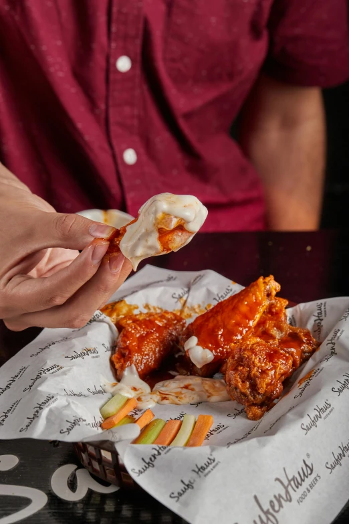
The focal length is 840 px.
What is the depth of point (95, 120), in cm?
96.2
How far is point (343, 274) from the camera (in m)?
0.910
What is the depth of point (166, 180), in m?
1.033
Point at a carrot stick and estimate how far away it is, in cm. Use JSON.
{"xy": [119, 414], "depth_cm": 64.4}
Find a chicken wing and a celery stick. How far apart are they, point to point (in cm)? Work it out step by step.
Chicken wing: pixel (226, 326), depth ≈ 72.1 cm
Celery stick: pixel (150, 431), depth ≈ 61.7 cm
Gap in the image plane ≈ 9.3 cm
Depth gap = 72.1 − 61.7 = 10.4 cm
Total distance = √(gap in the image plane² + depth gap²) = √(9.3² + 10.4²) = 14.0 cm
